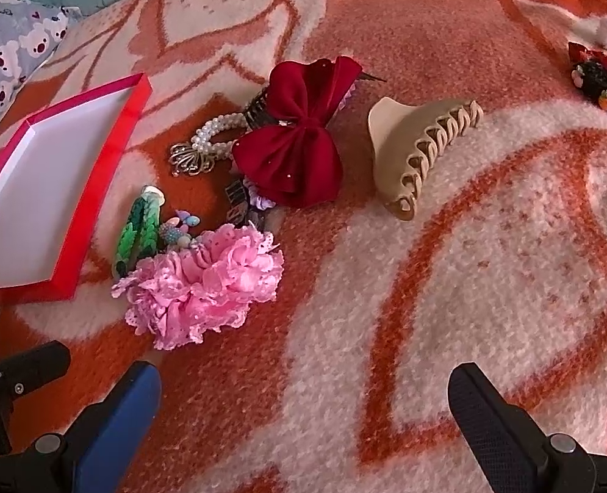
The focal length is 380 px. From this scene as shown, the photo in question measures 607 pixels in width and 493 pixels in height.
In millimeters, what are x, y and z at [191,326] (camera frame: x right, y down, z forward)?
(-52, 37, 166)

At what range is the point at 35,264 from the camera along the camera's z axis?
0.27m

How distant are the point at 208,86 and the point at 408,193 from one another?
0.28 m

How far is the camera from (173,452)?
0.519ft

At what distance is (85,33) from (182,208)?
1.738 ft

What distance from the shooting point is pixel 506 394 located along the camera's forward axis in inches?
5.38

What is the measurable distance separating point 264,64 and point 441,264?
326 mm

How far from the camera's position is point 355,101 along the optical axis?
31.8 cm

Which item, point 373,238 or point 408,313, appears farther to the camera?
point 373,238

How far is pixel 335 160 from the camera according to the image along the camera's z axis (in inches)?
9.87

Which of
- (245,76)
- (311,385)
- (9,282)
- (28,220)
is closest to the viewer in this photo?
(311,385)

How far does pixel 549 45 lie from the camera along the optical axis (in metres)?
0.29

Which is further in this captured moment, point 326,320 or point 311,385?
point 326,320

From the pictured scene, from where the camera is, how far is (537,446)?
0.06 meters

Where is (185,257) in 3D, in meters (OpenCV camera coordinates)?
(-0.060, 0.005, 0.185)

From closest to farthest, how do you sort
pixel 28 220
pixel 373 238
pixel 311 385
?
1. pixel 311 385
2. pixel 373 238
3. pixel 28 220

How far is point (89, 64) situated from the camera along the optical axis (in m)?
0.48

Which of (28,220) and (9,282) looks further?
(28,220)

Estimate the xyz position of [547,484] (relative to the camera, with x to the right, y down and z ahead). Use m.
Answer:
(0.053, 0.050, 0.056)

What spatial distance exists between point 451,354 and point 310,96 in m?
0.21

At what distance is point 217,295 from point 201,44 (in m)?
0.40

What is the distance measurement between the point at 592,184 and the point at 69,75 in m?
0.69

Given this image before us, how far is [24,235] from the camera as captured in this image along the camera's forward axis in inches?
11.68
